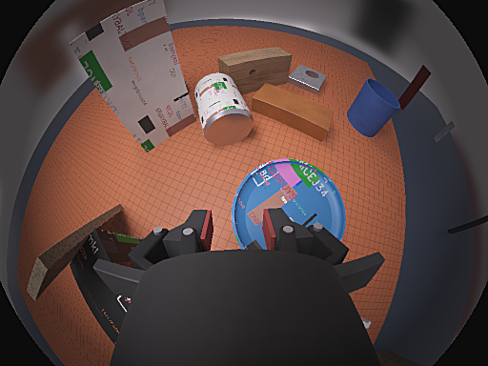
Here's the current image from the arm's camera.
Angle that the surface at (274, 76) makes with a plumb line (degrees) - 0 deg
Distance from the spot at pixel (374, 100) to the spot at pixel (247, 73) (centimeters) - 24.2cm
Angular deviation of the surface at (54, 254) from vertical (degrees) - 1 deg
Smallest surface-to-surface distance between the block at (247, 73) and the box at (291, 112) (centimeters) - 2.2cm
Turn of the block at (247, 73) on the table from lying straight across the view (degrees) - 29 deg
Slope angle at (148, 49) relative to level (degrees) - 90 deg
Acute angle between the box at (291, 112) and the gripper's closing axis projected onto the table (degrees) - 31 deg
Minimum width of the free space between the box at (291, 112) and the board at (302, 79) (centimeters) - 7.9cm
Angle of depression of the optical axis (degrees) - 68 deg
